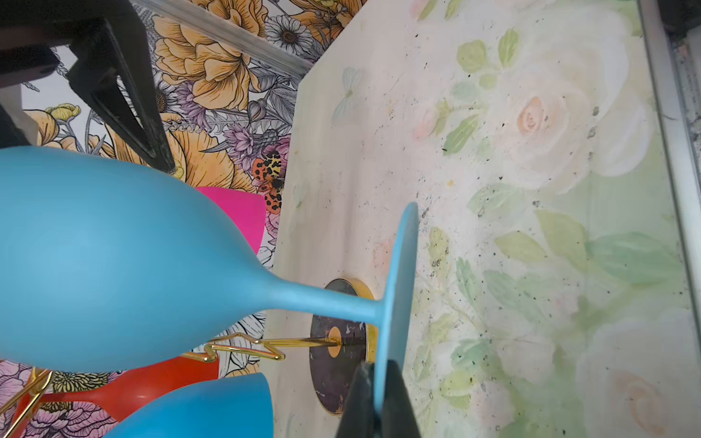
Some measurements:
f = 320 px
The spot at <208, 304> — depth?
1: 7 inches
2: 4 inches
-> 2: 4 inches
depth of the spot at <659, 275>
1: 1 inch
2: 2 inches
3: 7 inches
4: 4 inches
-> 3: 7 inches
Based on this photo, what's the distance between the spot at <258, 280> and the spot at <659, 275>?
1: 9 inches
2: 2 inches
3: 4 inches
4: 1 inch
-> 1: 9 inches
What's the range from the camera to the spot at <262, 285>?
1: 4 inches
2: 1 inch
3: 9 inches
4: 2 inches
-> 1: 4 inches
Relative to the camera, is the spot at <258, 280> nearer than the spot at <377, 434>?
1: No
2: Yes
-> 1: No
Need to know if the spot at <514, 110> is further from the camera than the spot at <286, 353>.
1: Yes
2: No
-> 2: No
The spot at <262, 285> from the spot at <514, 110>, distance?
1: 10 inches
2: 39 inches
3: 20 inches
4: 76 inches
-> 1: 10 inches
